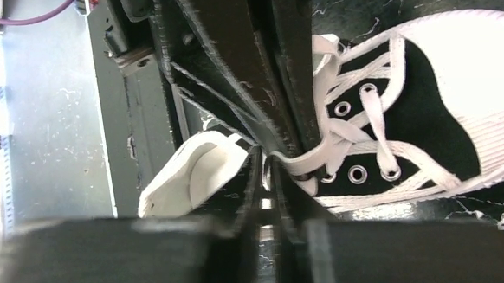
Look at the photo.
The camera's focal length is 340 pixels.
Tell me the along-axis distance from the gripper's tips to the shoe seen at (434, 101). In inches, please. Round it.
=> 1 in
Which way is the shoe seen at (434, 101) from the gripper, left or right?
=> right
